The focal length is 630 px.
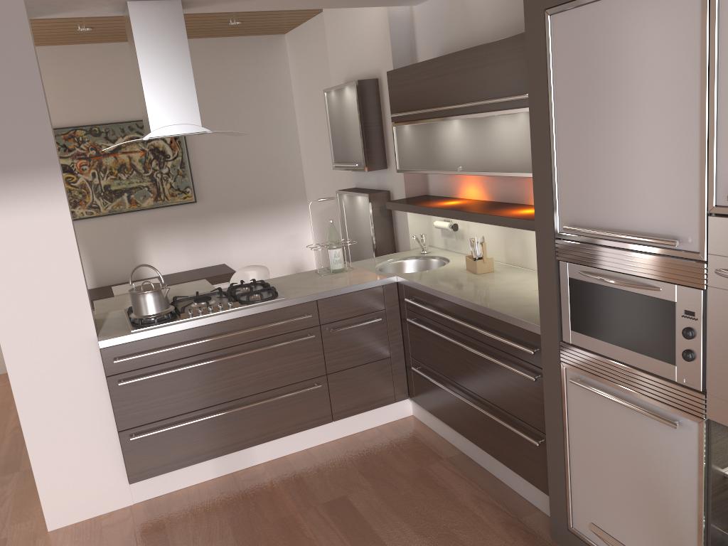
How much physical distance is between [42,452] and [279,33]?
14.5 feet

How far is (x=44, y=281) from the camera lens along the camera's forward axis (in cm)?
290

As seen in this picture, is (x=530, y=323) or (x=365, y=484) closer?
(x=530, y=323)

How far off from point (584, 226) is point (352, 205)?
2641 millimetres

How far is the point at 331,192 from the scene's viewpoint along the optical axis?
579 cm

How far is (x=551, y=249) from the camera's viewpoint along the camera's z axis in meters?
2.27

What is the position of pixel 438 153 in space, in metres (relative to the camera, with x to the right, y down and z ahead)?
(0.40, -0.64, 3.39)

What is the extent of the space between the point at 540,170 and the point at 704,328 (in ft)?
2.54

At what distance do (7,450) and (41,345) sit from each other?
1552mm

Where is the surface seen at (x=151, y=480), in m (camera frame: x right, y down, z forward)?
(-1.10, 1.07, 3.25)

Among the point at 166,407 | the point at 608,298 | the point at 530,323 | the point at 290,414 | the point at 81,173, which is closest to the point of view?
the point at 608,298

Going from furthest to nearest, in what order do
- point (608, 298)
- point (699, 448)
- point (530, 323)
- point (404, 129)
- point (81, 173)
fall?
1. point (81, 173)
2. point (404, 129)
3. point (530, 323)
4. point (608, 298)
5. point (699, 448)

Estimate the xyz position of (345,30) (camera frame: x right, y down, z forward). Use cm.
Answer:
(-13, -173, 451)

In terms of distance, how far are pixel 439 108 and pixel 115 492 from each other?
2.55 meters

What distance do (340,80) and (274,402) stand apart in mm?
2561

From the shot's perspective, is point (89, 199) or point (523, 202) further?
point (89, 199)

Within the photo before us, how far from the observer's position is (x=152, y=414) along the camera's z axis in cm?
312

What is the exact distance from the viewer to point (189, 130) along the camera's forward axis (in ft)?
10.2

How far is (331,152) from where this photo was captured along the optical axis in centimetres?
475

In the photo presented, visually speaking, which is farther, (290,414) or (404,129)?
(404,129)

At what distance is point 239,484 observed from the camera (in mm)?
3307

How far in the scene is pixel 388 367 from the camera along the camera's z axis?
3646 millimetres

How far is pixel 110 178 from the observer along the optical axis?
5637mm
